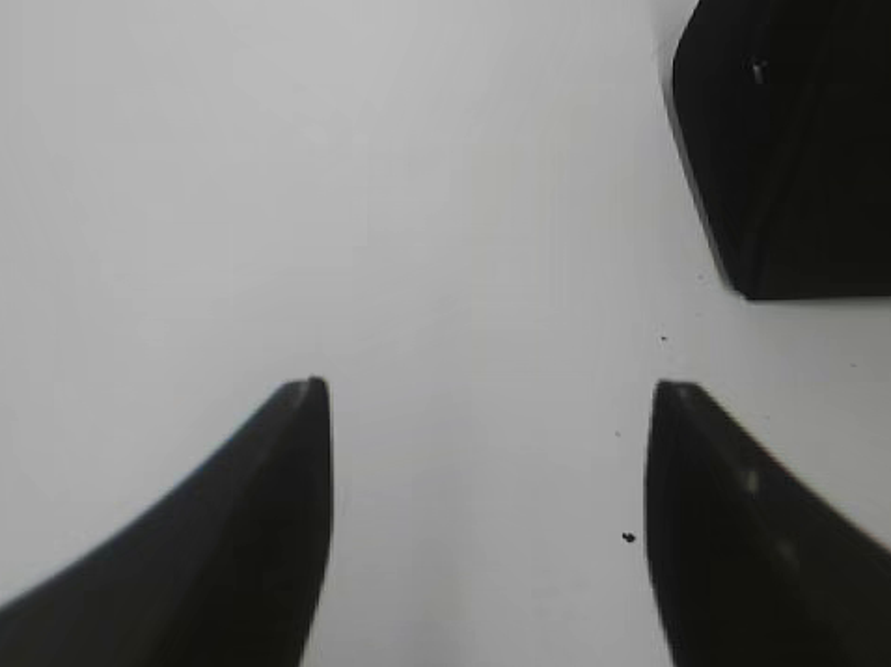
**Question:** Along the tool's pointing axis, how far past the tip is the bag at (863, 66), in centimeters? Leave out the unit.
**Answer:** 24.7

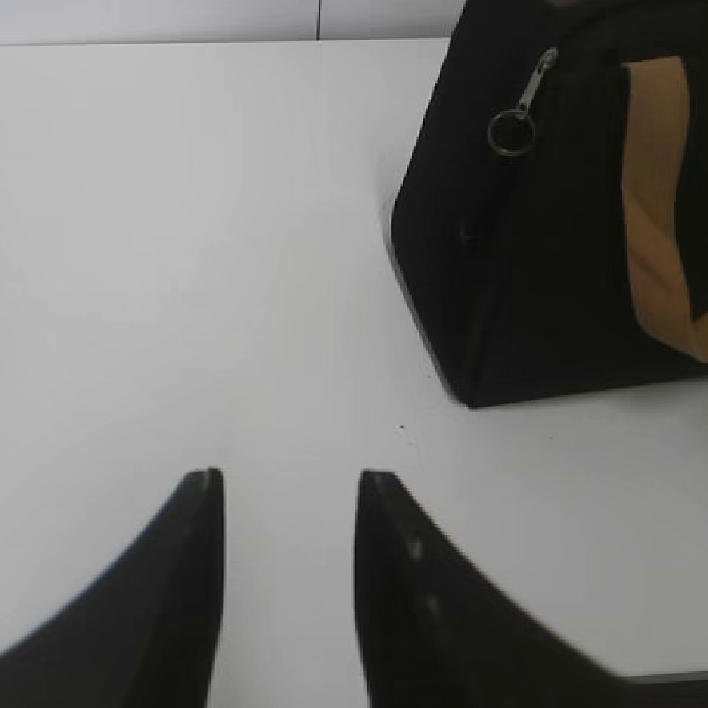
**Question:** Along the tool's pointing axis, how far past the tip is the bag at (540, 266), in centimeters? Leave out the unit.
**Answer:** 25.6

